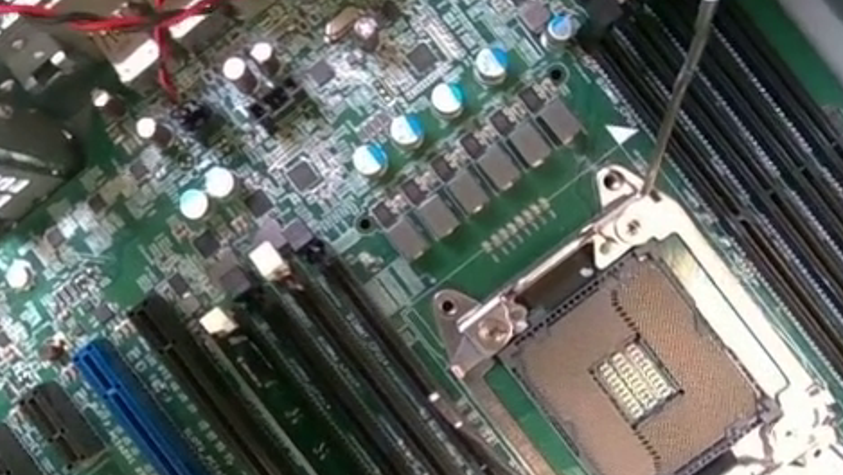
<question>width of the empty CPU socket seen at (647, 387) in cm? Number only.</question>
<answer>5</answer>
